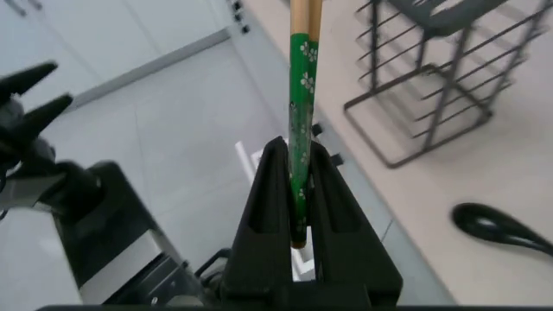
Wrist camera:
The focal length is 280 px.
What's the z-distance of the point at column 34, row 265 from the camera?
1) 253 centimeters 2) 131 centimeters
2
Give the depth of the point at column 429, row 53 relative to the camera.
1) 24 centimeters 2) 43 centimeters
2
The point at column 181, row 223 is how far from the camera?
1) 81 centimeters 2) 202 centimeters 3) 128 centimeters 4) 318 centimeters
3
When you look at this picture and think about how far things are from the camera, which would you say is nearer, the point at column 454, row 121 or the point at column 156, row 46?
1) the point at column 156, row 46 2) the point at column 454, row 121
2
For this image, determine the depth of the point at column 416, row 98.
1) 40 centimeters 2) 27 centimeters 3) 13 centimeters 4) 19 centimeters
1
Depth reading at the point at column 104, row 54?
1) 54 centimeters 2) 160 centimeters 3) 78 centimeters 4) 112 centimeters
2
